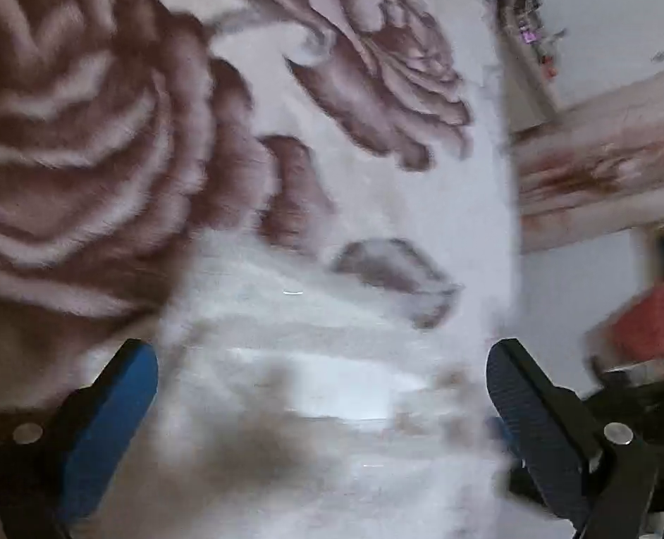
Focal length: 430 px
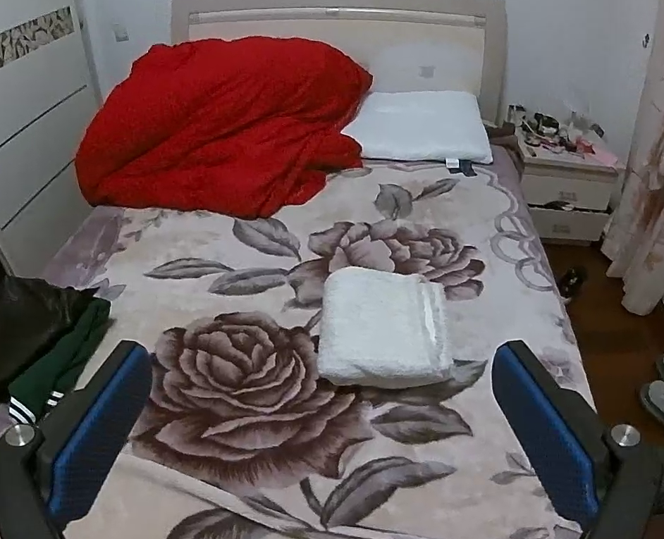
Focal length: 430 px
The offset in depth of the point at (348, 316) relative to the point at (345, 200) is -14.2 in.
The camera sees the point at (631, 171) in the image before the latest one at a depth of 49.9 in.
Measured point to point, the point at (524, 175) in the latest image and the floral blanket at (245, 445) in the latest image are 57.9 in apart.
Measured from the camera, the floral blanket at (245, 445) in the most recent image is 31.3 in away.
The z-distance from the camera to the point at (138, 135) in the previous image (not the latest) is 10.5 in.
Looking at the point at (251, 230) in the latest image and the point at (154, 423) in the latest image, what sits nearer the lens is the point at (154, 423) in the latest image.
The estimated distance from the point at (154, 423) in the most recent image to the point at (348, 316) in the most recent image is 19.4 in.
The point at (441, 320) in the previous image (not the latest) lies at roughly 20.2 in from the camera.
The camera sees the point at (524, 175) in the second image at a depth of 64.6 in.
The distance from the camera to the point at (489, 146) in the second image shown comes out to 59.9 in.
